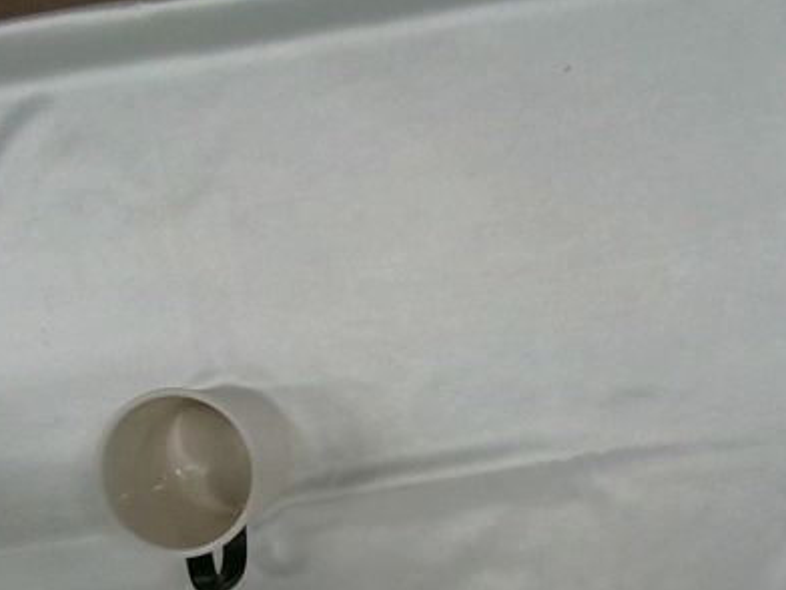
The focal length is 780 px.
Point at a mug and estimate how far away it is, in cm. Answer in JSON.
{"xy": [195, 462], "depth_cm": 50.7}
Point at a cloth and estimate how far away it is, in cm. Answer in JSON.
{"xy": [494, 205], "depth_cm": 49.7}
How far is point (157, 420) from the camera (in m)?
0.47
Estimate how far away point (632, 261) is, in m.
0.50
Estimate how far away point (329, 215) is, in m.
0.50
